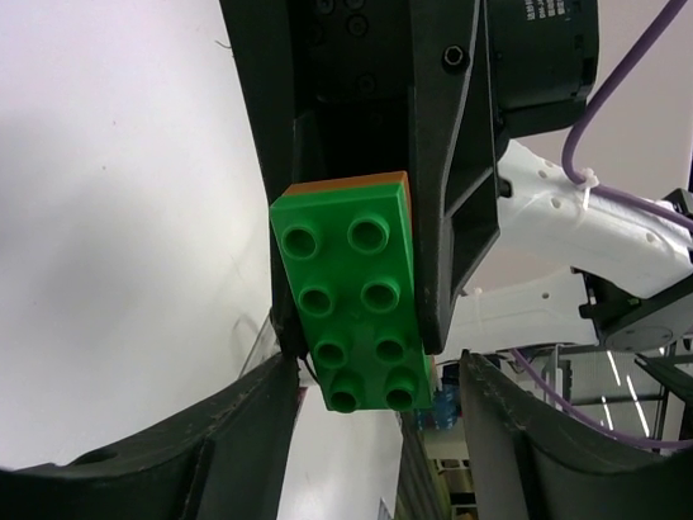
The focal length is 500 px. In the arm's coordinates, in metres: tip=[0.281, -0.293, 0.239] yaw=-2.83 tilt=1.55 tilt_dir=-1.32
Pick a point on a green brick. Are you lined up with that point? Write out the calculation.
Green brick: at (341, 232)
Spot straight below the gripper: (376, 361)
Gap right in the picture ≈ -0.046 m
Gap up in the picture ≈ 0.007 m
Picture right, in the arm's axes = (cos(yaw), sin(yaw)) = (cos(-2.83), sin(-2.83)) = (-0.952, -0.307)
Picture up, in the arm's axes = (-sin(yaw), cos(yaw)) = (0.307, -0.952)
Move = gap right × picture right + gap up × picture up = -0.046 × (-0.952, -0.307) + 0.007 × (0.307, -0.952) = (0.046, 0.007) m
New position = tip + move = (0.281, -0.293) + (0.046, 0.007) = (0.327, -0.286) m
Distance to move = √(0.046² + 0.007²) = 0.047 m
Lined up (within 0.02 m)? 0.047 ≥ 0.02, so no
